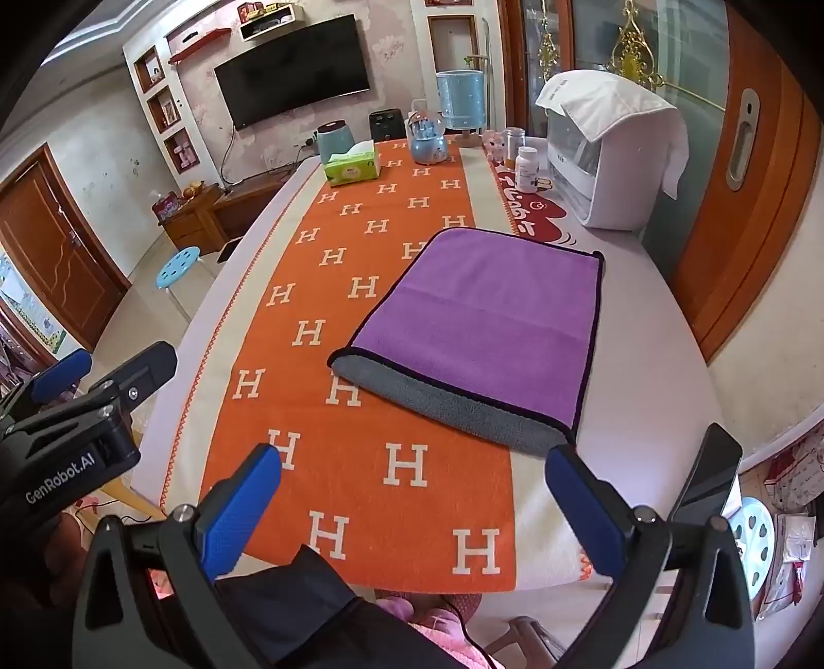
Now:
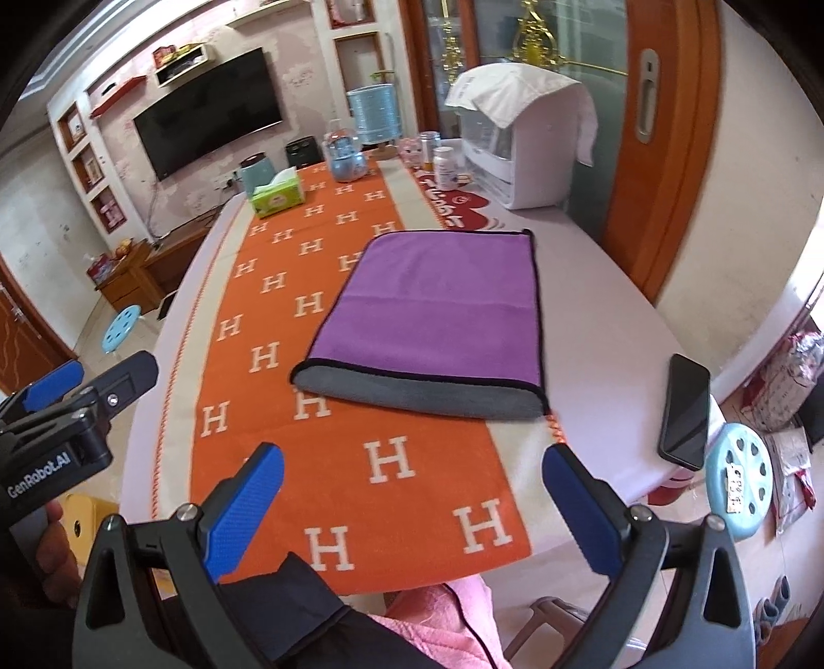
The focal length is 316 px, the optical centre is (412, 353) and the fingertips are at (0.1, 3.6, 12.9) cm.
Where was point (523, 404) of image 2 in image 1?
[550, 442]
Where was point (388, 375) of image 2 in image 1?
[424, 381]
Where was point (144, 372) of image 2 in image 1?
[164, 363]
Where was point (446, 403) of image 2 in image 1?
[475, 423]
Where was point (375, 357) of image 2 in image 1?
[417, 360]
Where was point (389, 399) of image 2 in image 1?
[421, 405]
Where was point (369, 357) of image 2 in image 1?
[411, 359]
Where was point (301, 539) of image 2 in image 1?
[304, 519]
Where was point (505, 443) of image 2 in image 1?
[522, 476]
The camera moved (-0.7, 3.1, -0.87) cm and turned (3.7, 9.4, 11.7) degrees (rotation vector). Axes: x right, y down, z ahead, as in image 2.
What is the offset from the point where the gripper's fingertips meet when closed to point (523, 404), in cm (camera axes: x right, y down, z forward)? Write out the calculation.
Same point in image 1: (550, 442)
Lens distortion: too large to triangulate
Depth by eye ≈ 31.0 cm
Right of the camera ≈ 11.5 cm
Down from the camera ≈ 5.3 cm
Offset = (right, down, depth) − fingertips = (11.5, 5.3, 31.0) − (0.1, 3.6, 12.9) = (11.4, 1.7, 18.1) cm
Would closing now pinch that exact spot? no
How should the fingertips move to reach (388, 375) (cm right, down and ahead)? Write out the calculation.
Same point in image 1: (424, 381)
Lens distortion: small
With the camera's turn undone = (424, 381) rotated by (-3.7, -9.4, -11.7) degrees = (380, 404)
Shift in y = 404 − 375 = 29 px
Pixels from centre = 404 − 353 = 51 px
Depth = (focal length × move down − pixels from centre × move ahead) ÷ shift = (316 × 3.1 − 51 × (-0.87)) ÷ 29 = (979.6 − (-44.37)) ÷ 29 = 1023.97 ÷ 29 = 35.3 cm
Right of the camera = (x − centre x) × depth ÷ focal length = (388 − 412) × 35.3 ÷ 316 = -2.7 cm
Down from the camera = (y − centre y) × depth ÷ focal length = (375 − 353) × 35.3 ÷ 316 = 2.5 cm
Offset = (right, down, depth) − fingertips = (-2.7, 2.5, 35.3) − (0.1, 3.6, 12.9) = (-2.8, -1.1, 22.4) cm
Would closing now pinch that exact spot? no
